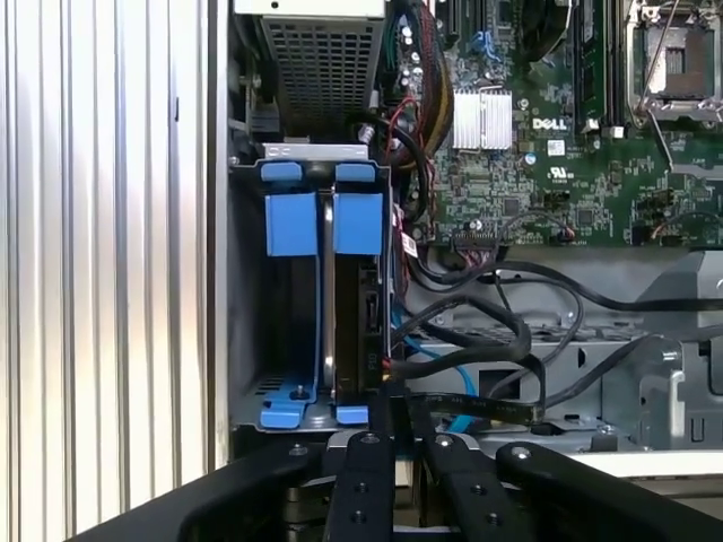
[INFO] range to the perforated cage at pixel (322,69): 0.231 meters
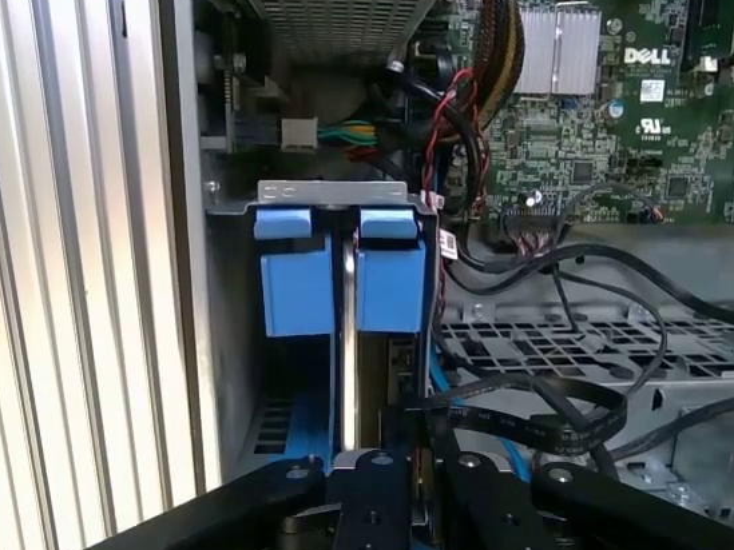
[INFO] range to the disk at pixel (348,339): 0.174 meters
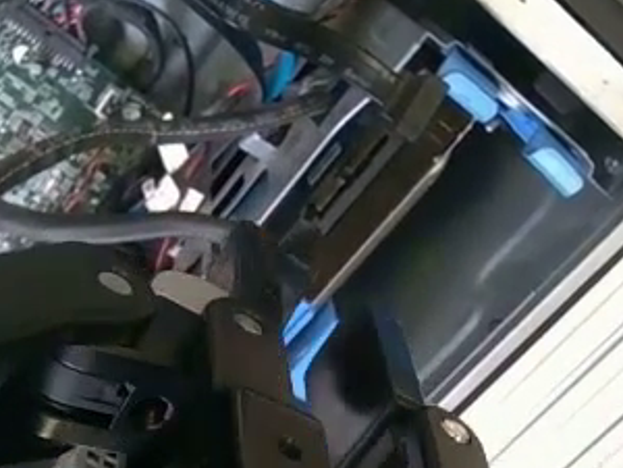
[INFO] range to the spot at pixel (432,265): 0.281 meters
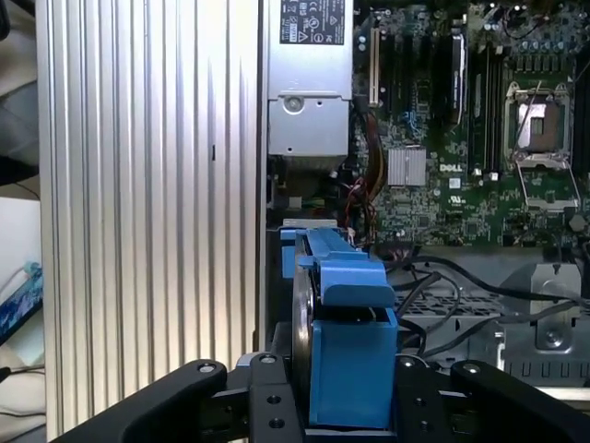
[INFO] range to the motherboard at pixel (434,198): 0.432 meters
